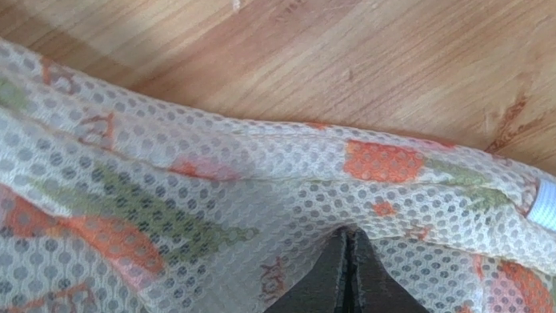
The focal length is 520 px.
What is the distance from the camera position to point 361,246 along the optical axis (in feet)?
0.412

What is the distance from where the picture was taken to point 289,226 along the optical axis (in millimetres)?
137

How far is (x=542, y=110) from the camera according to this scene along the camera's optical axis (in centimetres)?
15.1

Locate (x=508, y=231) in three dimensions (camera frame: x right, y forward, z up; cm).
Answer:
(6.4, 13.7, -2.1)

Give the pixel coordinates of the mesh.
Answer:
(334, 202)

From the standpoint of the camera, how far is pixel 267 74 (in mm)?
138

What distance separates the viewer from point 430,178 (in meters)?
0.136

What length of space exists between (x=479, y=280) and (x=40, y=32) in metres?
0.129

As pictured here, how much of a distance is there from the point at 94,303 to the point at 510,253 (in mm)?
112

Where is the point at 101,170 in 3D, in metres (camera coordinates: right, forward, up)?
(-0.040, 0.127, -0.003)

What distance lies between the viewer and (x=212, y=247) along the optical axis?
13.6 centimetres

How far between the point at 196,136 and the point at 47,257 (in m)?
0.046

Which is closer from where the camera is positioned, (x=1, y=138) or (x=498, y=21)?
(x=1, y=138)

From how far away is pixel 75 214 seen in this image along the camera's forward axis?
128mm

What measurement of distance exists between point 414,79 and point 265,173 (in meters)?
0.050

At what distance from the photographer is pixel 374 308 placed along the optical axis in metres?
0.087
